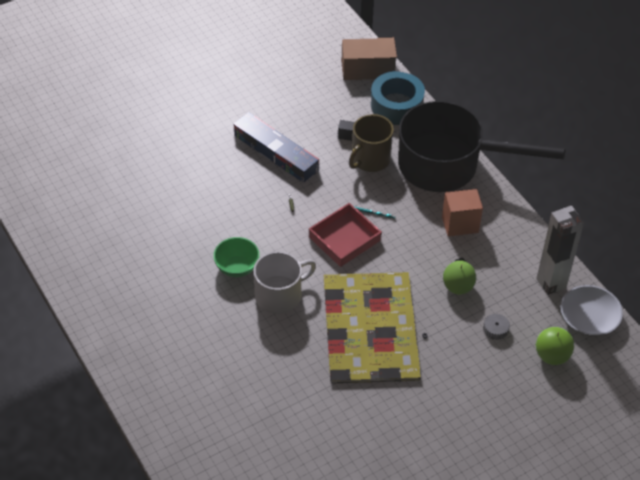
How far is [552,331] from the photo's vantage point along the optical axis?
7.909ft

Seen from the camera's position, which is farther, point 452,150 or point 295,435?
point 452,150

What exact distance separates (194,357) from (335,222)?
0.417m

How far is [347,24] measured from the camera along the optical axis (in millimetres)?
3016

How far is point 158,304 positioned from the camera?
2.514 metres

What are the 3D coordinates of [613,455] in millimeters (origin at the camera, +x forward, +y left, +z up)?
(2322, -515, -378)

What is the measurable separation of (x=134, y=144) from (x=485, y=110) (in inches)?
65.28

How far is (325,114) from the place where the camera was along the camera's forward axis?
9.303 ft

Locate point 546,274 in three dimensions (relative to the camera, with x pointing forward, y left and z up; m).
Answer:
(2.513, -0.430, -0.065)

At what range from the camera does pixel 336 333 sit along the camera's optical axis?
2.464 metres

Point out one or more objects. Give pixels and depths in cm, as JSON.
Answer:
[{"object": "mug", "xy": [279, 281], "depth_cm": 254.7}, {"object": "block", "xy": [462, 212], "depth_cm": 257.5}]

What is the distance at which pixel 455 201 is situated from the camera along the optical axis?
8.483 feet

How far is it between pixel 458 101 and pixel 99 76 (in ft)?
5.150

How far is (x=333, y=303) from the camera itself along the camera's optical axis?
250.7 cm

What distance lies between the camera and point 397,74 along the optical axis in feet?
9.340

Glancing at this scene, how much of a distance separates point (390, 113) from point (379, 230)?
1.040 ft

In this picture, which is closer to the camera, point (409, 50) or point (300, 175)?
point (300, 175)

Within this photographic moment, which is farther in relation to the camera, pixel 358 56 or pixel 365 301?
pixel 358 56
